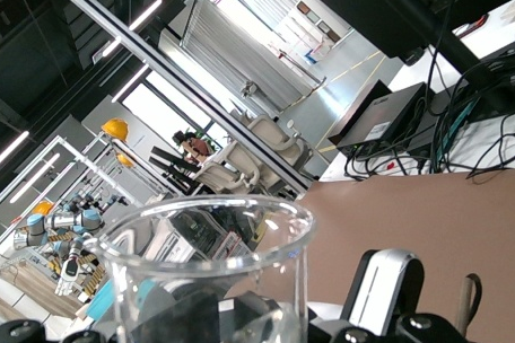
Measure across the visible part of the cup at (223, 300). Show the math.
Actual size ≈ 4.3 cm
Endpoints: (115, 300), (305, 300)
Size in the image = 305 - 115 = 190 px
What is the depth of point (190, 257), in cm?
13.0
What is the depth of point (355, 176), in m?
1.038
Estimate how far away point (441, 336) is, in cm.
9.8
